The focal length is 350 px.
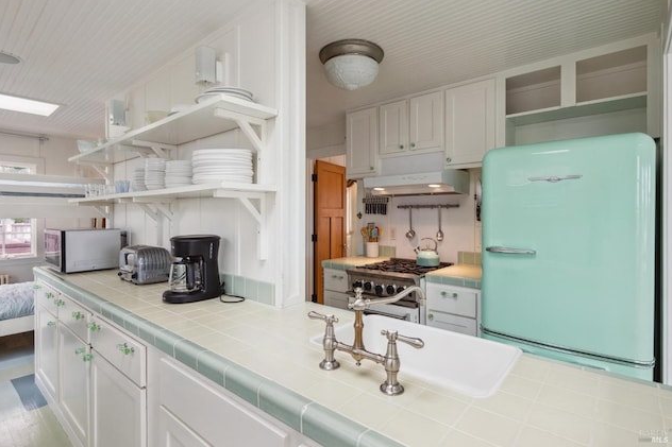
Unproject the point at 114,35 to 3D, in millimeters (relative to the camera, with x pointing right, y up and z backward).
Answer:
(-1253, 1064, -1967)

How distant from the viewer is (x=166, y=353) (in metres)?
1.22

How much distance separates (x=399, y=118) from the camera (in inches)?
120

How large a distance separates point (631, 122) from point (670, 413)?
2.21 m

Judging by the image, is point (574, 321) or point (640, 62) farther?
point (640, 62)

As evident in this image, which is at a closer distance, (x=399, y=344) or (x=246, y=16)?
(x=399, y=344)

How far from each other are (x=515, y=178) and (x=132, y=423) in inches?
82.4

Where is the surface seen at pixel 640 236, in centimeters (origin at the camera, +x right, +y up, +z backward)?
(132, -5, -151)

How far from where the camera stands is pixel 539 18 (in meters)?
1.84

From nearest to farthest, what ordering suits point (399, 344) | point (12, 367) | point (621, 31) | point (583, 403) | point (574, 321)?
1. point (583, 403)
2. point (399, 344)
3. point (574, 321)
4. point (621, 31)
5. point (12, 367)

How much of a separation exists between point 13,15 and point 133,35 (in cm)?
54

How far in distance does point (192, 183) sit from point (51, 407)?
2.05m

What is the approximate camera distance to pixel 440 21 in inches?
73.4

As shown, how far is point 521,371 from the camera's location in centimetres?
95

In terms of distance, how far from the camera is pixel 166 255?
2.21m

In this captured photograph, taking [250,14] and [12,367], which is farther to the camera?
[12,367]

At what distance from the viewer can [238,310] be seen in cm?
158

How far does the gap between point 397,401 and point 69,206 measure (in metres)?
3.63

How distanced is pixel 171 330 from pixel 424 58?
217 centimetres

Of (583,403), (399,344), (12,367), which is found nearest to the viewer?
(583,403)

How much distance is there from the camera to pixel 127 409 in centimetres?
143

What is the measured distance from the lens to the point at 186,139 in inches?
85.6

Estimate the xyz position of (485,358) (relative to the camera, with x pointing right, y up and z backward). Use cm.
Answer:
(48, -43, -111)
